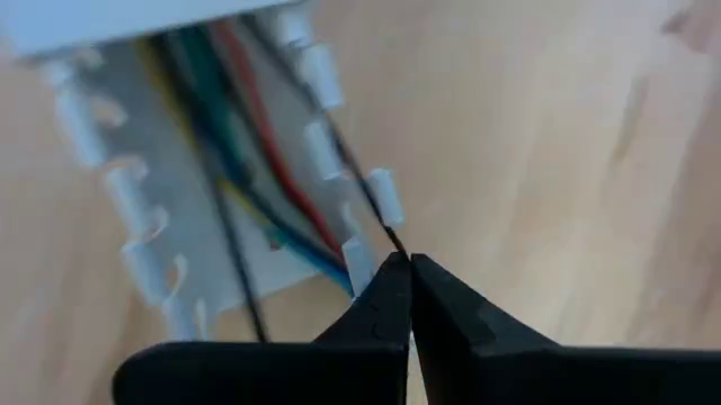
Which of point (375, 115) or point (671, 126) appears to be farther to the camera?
point (671, 126)

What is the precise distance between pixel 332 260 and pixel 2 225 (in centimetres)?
9.9

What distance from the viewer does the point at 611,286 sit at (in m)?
0.193

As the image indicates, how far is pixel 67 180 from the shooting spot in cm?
10.6

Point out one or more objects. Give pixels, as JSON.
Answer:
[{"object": "cables", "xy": [233, 165]}]

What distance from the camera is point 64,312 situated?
0.111m

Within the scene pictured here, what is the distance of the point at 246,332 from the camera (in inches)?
5.25

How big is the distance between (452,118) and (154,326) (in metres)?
0.131

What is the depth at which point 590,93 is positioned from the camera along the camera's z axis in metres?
0.166

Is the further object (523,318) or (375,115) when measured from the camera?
(523,318)

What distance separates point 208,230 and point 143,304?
0.032m

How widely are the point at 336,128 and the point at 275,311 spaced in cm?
7.1

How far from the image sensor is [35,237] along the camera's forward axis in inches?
4.17

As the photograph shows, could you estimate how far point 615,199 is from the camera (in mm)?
183

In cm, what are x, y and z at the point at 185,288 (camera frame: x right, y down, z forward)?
(-6.1, 2.8, 12.5)

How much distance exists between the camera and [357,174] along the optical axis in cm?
13.6

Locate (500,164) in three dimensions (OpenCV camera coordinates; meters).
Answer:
(0.059, -0.018, 0.156)

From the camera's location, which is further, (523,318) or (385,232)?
(523,318)
